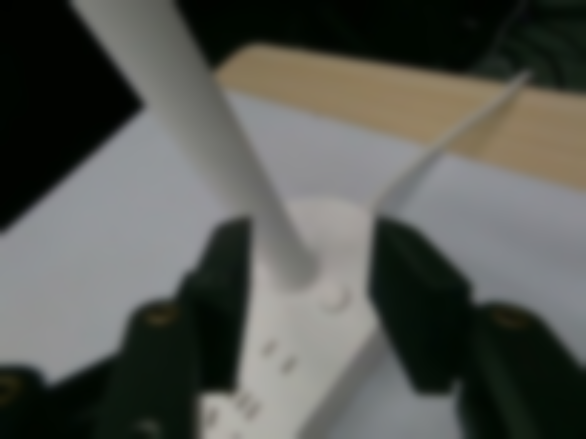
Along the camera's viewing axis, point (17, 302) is 30.7 cm out.
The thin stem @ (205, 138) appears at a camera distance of 12.2 cm.
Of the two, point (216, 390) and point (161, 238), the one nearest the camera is point (216, 390).
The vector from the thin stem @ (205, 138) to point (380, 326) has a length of 11.0 cm.
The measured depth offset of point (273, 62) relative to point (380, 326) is 25.5 cm.
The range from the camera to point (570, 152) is 25.2 cm.
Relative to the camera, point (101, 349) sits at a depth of 25.1 cm.
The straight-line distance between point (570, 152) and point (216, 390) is 26.5 cm.
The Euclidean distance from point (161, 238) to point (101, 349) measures 8.7 cm.
